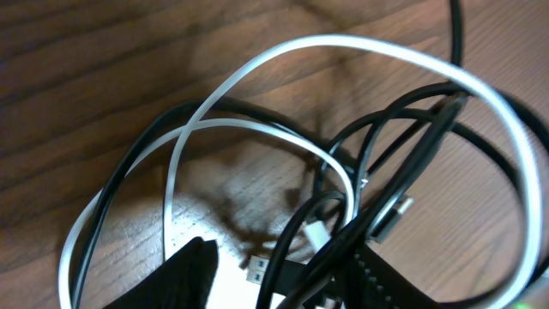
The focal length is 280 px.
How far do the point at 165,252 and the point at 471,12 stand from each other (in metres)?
0.228

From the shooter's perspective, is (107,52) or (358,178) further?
(358,178)

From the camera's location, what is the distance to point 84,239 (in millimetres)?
106

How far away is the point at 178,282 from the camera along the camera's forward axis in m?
0.070

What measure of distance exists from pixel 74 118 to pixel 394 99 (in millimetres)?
156

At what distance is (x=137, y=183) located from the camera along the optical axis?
0.365 feet

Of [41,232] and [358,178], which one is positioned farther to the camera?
[358,178]

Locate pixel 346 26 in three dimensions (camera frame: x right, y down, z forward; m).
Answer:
(0.036, -0.065, 0.141)

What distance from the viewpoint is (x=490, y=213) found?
22.5cm

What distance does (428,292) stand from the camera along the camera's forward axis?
206 mm

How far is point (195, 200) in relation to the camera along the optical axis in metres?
0.122

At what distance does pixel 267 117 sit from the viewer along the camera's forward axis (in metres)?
0.130

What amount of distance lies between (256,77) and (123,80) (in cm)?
5.3

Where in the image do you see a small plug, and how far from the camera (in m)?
[256,268], 0.138 m

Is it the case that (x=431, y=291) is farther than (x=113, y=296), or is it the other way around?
(x=431, y=291)

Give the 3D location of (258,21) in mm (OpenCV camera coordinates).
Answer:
(-8, -58, 122)

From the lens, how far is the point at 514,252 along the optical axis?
0.252 metres
